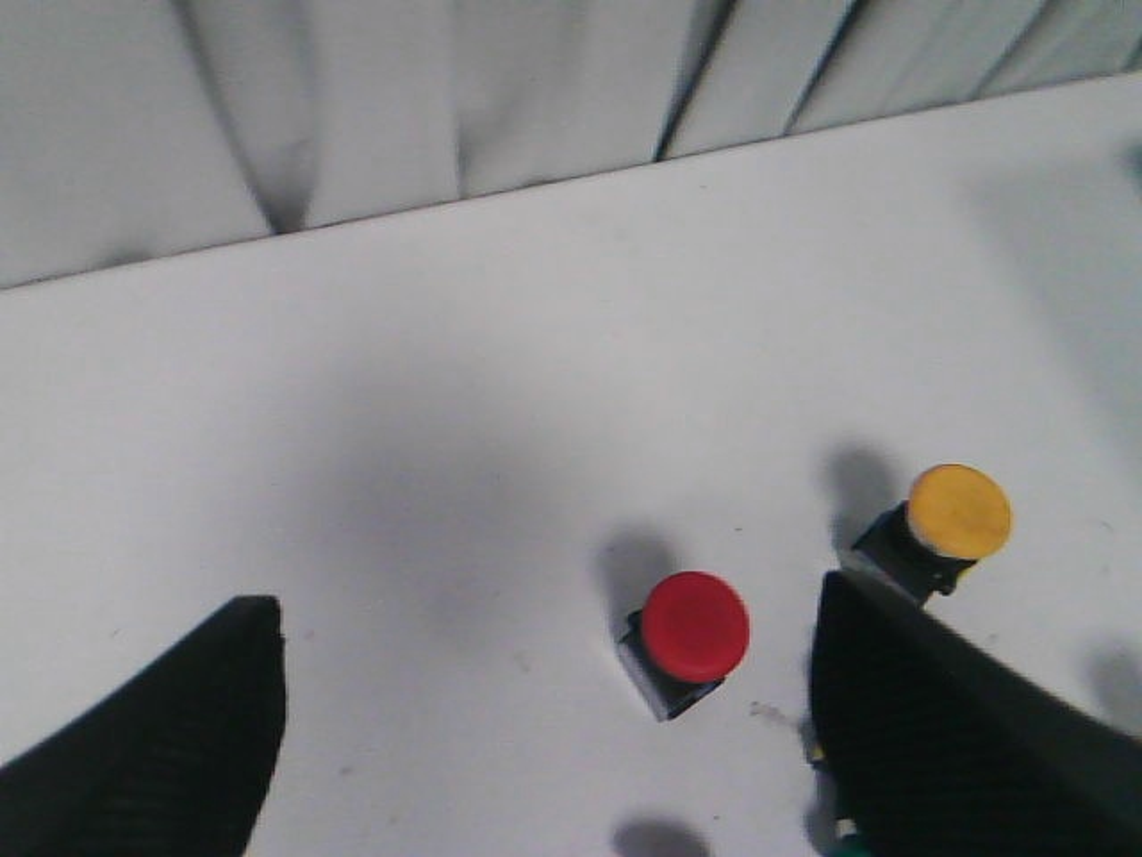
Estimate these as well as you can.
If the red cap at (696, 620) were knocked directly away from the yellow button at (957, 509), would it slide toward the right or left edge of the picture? left
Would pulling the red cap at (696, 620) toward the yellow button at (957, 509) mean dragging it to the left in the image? no
